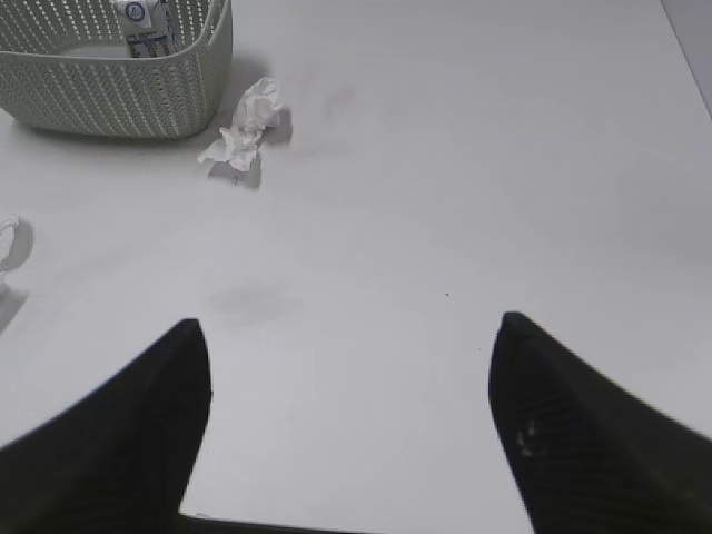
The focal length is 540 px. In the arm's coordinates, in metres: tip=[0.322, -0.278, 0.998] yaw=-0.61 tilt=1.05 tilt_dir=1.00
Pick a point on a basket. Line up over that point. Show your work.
Basket: pixel (124, 83)
Where the gripper would land: (372, 525)
Offset right in the image ≈ -0.169 m
Offset up in the image ≈ 0.284 m
Image right, in the arm's axes = (cos(yaw), sin(yaw)) = (cos(-0.61), sin(-0.61)) = (0.820, -0.573)
Image up, in the arm's axes = (-sin(yaw), cos(yaw)) = (0.573, 0.820)
Move = offset right * image right + offset up * image up = -0.169 * (0.820, -0.573) + 0.284 * (0.573, 0.820) = (0.024, 0.330) m
Target = tip + move = (0.322, -0.278) + (0.024, 0.330) = (0.346, 0.052) m
Length of the move = sqrt(0.024^2 + 0.330^2) = 0.331 m
Already lined up (within 0.02 m)? 0.331 >= 0.02, so no
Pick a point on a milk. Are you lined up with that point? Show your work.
Milk: pixel (141, 21)
Where the gripper would land: (372, 525)
Offset right in the image ≈ -0.166 m
Offset up in the image ≈ 0.350 m
Image right, in the arm's axes = (cos(yaw), sin(yaw)) = (cos(-0.61), sin(-0.61)) = (0.820, -0.573)
Image up, in the arm's axes = (-sin(yaw), cos(yaw)) = (0.573, 0.820)
Move = offset right * image right + offset up * image up = -0.166 * (0.820, -0.573) + 0.350 * (0.573, 0.820) = (0.064, 0.382) m
Target = tip + move = (0.322, -0.278) + (0.064, 0.382) = (0.386, 0.104) m
Length of the move = sqrt(0.064^2 + 0.382^2) = 0.387 m
Lined up (within 0.02 m)? 0.387 >= 0.02, so no
